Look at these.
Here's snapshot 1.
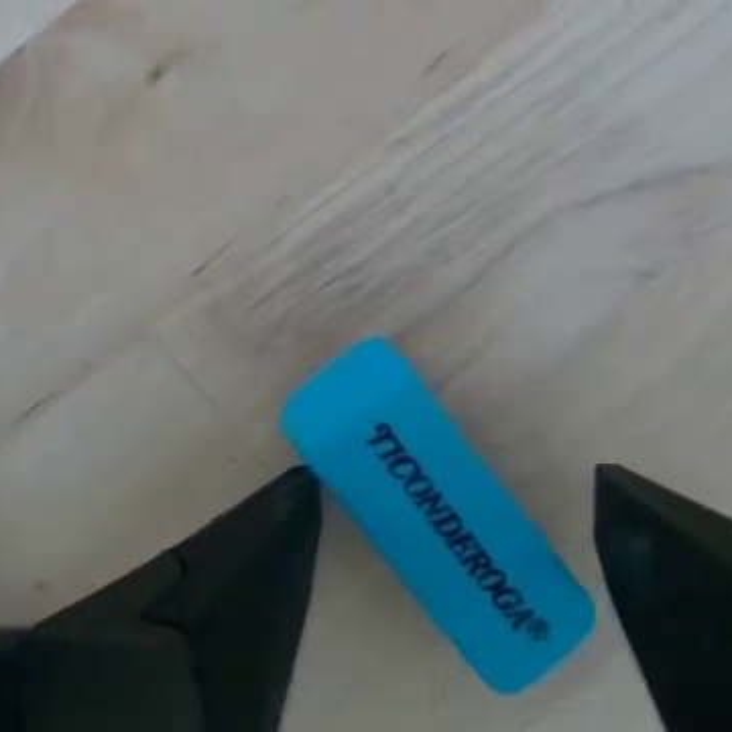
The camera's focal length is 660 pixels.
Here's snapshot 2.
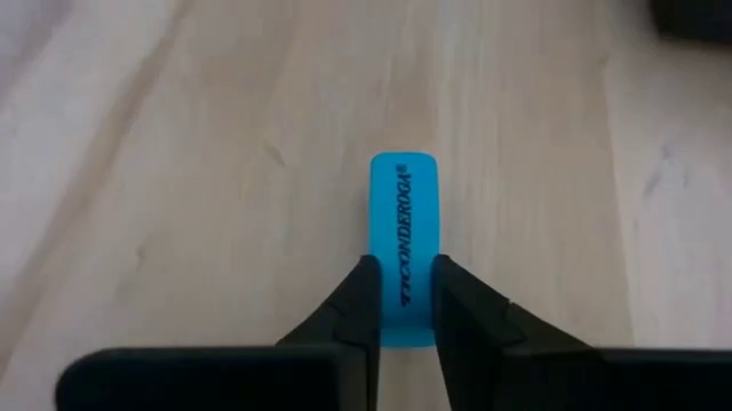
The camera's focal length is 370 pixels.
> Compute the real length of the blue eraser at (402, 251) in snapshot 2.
56 mm.
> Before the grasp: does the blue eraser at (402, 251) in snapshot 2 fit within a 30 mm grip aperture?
Yep.
